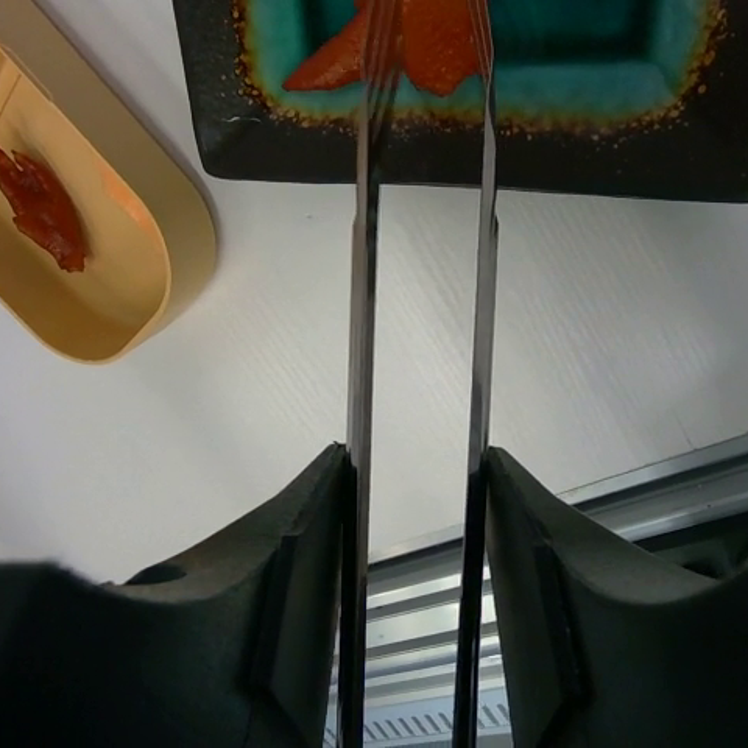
| breadth of the food at (47, 218) | 2.4 cm |
